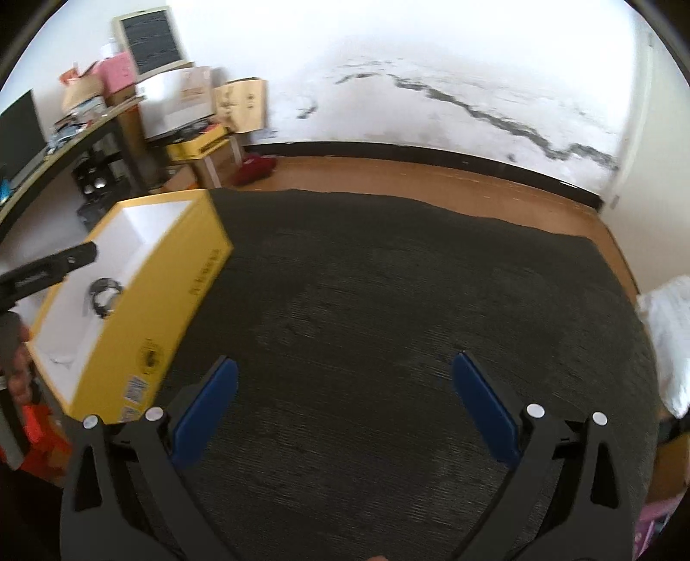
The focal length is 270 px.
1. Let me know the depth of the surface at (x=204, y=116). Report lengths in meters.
1.18 meters
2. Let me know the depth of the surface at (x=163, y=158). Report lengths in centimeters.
113 centimeters
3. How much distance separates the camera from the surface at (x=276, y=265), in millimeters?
345 millimeters
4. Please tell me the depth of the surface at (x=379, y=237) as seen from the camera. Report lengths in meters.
0.36 meters
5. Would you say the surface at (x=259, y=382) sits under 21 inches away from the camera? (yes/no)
yes
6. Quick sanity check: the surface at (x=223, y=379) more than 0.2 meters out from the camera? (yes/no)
no
